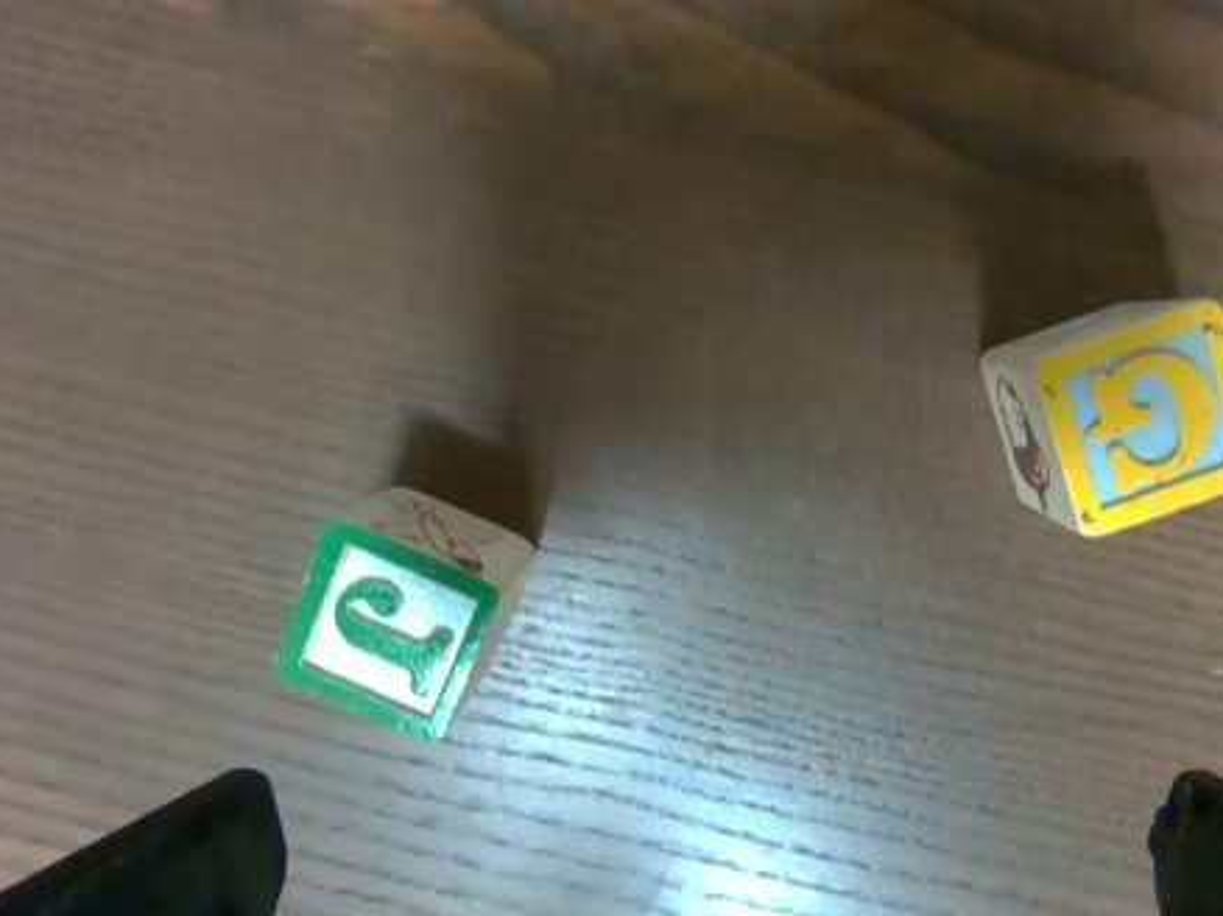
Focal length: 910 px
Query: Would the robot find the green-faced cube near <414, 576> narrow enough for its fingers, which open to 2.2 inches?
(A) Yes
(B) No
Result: (A)
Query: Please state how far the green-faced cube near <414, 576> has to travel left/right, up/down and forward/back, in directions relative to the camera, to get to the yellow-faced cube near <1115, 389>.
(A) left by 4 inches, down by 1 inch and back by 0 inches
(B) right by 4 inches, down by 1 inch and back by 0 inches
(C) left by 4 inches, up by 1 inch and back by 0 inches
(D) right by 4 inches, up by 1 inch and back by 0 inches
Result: (D)
